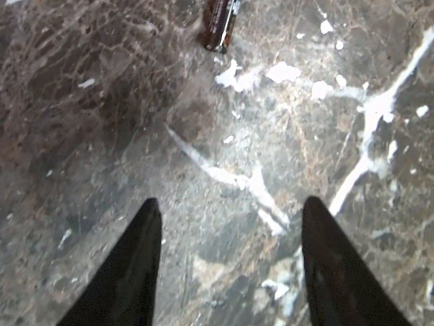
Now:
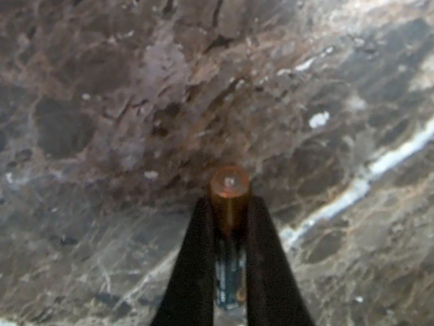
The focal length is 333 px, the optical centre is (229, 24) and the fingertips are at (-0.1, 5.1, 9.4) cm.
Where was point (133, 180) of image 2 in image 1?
out of view
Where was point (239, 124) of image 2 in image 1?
out of view
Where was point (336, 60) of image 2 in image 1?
[206, 318]
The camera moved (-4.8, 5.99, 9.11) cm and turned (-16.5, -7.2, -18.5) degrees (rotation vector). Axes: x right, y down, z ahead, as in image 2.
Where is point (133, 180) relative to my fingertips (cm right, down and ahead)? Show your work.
Same point in image 1: out of view, so can't triangulate
Depth ≈ 9.4 cm
Right of the camera ≈ -2.7 cm
Down from the camera ≈ 4.1 cm
Offset = (right, down, depth) − fingertips = (-2.7, 4.1, 9.4) − (-0.1, 5.1, 9.4) = (-2.6, -1.0, 0.0) cm
Between the fingers? maybe
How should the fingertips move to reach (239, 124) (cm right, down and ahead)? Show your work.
Same point in image 1: out of view, so can't triangulate
Depth ≈ 8.9 cm
Right of the camera ≈ 0.3 cm
Down from the camera ≈ 2.5 cm
Offset = (right, down, depth) − fingertips = (0.3, 2.5, 8.9) − (-0.1, 5.1, 9.4) = (0.4, -2.6, -0.5) cm
Between the fingers? no
